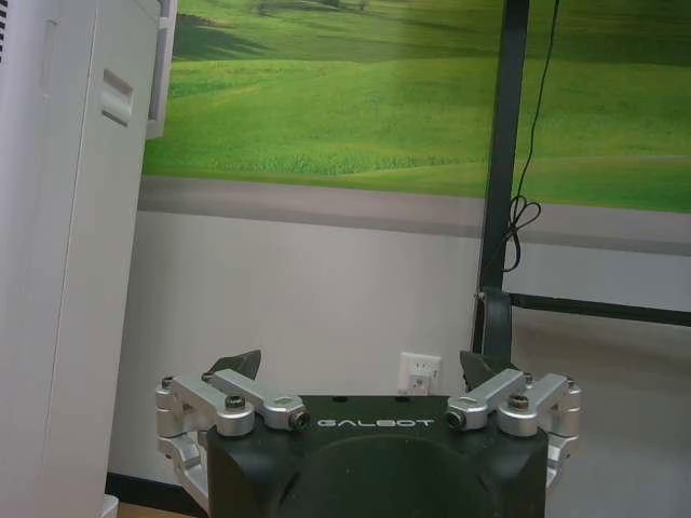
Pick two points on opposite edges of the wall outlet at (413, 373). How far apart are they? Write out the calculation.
Actual size: about 8.2 cm
Endpoints: (400, 372), (439, 376)
Size in the image = sqrt((439 - 400)^2 + (376 - 372)^2) = 39 px
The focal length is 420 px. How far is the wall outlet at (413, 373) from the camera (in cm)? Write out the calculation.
Distance from the camera = focal length * actual size / size in the image = 420 * 8.2 / 39 = 88.3 cm
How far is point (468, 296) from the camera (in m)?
0.885
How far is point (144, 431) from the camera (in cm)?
98.5
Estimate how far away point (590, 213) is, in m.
0.857
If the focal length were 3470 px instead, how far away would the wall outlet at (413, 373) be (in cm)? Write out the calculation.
Distance from the camera = focal length * actual size / size in the image = 3470 * 8.2 / 39 = 729.6 cm
